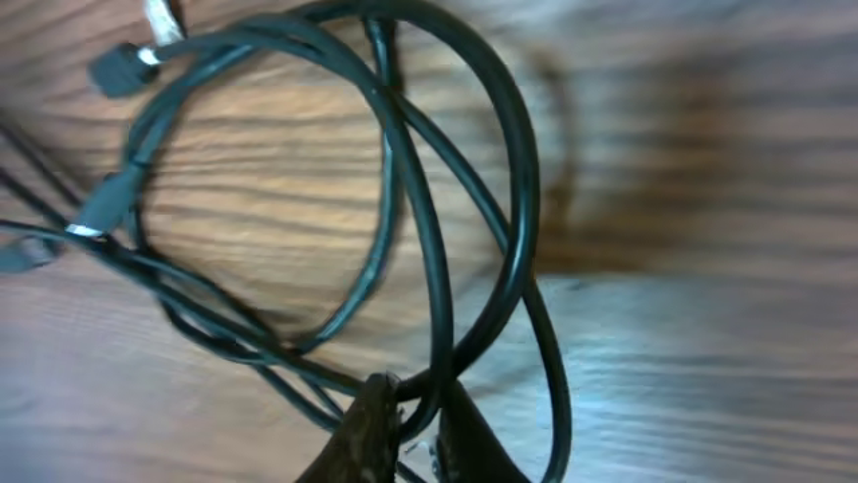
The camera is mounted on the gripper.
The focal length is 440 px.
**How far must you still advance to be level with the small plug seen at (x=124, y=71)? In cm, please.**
~7.1 cm

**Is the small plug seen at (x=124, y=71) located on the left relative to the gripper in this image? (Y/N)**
Y

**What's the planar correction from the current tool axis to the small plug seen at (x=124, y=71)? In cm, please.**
9.4 cm left, 6.3 cm up

